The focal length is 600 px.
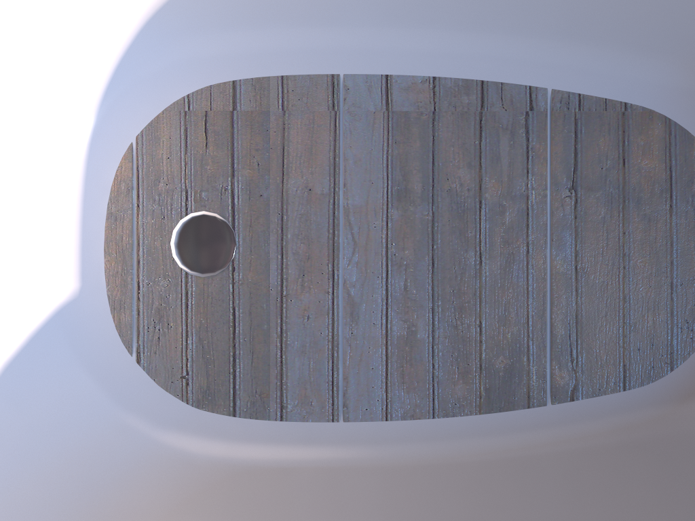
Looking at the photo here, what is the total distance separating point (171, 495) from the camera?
1001mm

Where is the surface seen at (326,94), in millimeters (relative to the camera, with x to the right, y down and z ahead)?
(-40, -312, 1130)

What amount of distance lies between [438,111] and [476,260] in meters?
0.29

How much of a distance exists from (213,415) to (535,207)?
0.72 m

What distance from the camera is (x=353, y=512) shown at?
38.8 inches

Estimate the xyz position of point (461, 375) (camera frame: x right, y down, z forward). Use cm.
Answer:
(21, 22, 113)

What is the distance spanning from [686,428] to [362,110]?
32.3 inches

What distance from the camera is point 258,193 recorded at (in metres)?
1.13

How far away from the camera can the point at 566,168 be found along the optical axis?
1130mm

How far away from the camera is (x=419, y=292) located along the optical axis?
1130 millimetres

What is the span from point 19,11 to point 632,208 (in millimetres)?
1090

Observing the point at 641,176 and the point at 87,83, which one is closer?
the point at 87,83

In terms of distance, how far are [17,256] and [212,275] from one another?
0.33 meters

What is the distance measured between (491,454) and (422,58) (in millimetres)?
737

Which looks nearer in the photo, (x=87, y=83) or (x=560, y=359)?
(x=87, y=83)

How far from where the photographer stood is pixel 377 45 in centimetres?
111

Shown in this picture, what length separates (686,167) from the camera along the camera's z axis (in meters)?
1.13

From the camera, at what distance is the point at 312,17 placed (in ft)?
3.48

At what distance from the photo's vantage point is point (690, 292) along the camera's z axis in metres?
1.13

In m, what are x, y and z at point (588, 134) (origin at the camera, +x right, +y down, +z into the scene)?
(0.45, -0.24, 1.13)
